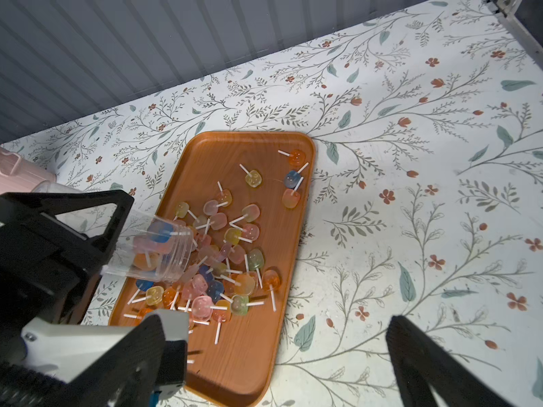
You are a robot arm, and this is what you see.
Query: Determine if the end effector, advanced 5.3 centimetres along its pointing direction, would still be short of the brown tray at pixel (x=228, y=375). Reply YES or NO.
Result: YES
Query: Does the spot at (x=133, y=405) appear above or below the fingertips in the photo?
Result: below
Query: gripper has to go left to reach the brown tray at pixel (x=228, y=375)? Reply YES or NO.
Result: YES
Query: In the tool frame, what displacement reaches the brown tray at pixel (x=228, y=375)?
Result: left: 5.2 centimetres, down: 16.8 centimetres, forward: 7.2 centimetres
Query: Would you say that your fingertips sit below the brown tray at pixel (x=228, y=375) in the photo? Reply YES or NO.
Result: NO
